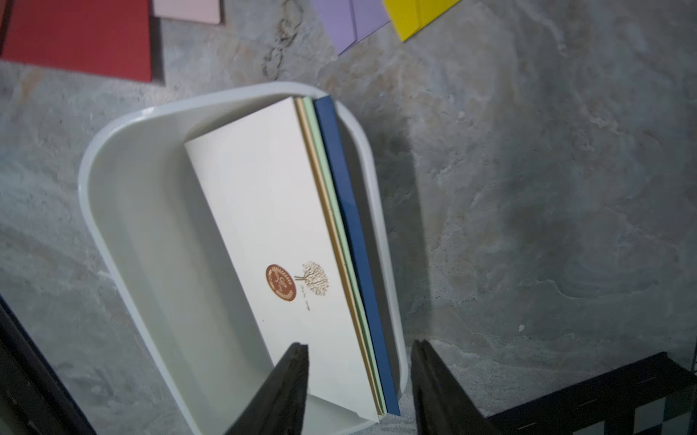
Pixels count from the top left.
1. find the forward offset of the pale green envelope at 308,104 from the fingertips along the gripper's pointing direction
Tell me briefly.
7.9 cm in the pointing direction.
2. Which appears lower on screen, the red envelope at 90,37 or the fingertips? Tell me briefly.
In the photo, the fingertips appear lower than the red envelope at 90,37.
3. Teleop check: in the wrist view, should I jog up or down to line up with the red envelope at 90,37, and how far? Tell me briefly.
Just 11.4 cm up.
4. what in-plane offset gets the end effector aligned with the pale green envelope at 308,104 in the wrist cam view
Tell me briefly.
Shift it 2.6 cm left and 7.9 cm up.
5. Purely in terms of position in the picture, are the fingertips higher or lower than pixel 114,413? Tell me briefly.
The fingertips are higher in the picture.
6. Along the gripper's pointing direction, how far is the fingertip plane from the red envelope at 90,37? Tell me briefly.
Around 13.1 cm forward.
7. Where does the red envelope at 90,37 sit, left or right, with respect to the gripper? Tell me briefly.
That's left.
